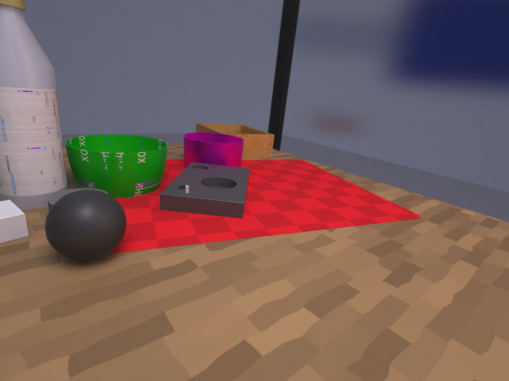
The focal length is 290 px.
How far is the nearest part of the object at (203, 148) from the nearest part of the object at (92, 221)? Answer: 24.4 cm
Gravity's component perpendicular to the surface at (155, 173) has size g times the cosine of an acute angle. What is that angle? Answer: 80 deg
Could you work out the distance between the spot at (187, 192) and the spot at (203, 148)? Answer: 15.7 cm
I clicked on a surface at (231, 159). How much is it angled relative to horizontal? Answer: 89 deg
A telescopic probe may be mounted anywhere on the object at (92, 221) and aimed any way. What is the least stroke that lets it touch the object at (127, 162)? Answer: 9.4 cm
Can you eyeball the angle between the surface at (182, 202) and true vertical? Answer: 0 deg
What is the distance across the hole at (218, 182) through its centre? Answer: 4.9 cm
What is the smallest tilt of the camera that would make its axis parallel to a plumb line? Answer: 71 deg
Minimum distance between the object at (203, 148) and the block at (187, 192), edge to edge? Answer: 1.0 cm
